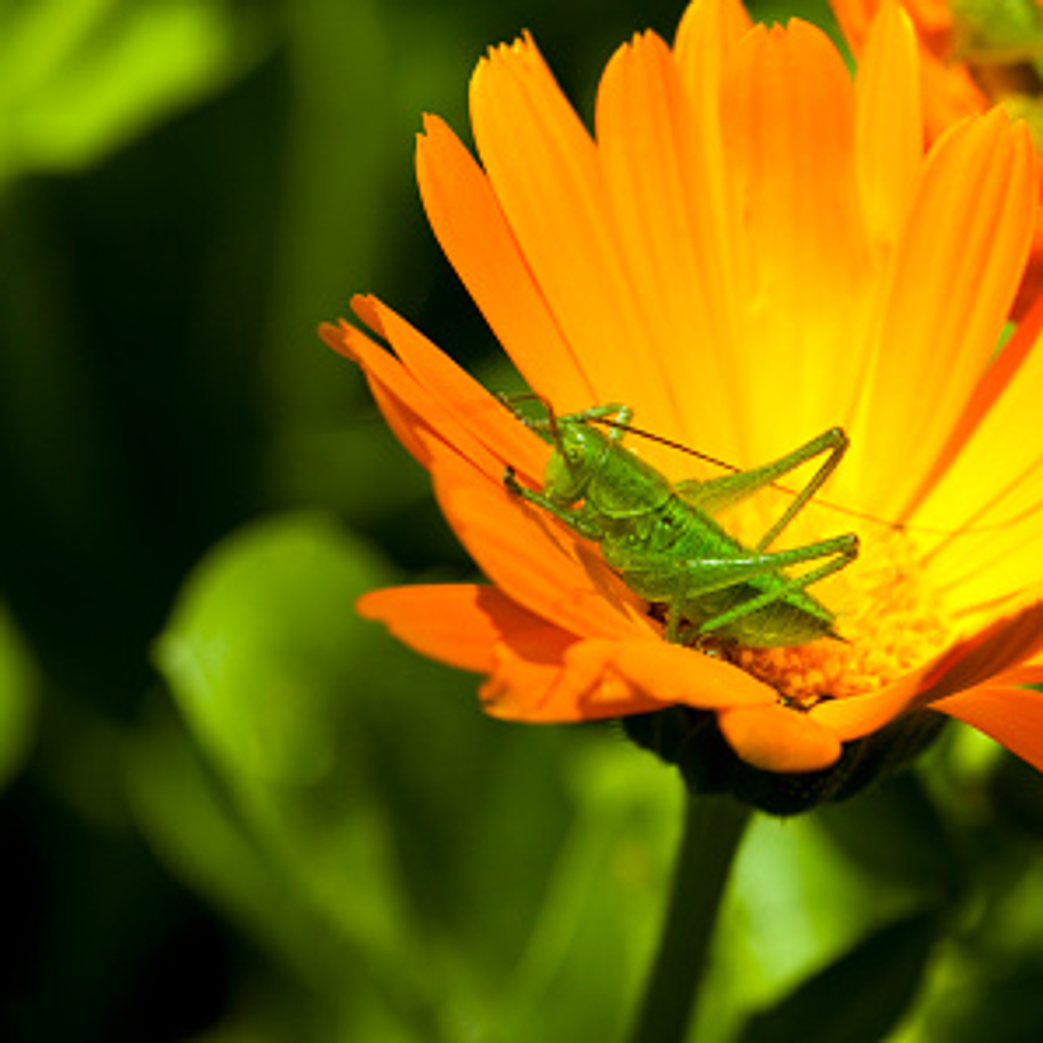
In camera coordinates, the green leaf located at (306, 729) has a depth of 8.4 in.
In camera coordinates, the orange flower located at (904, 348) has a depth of 7.5 in.
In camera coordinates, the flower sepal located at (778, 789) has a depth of 6.5 in.
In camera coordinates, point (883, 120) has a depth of 7.1 in.
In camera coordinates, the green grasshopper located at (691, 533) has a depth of 7.1 in.
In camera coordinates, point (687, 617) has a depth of 7.1 in.
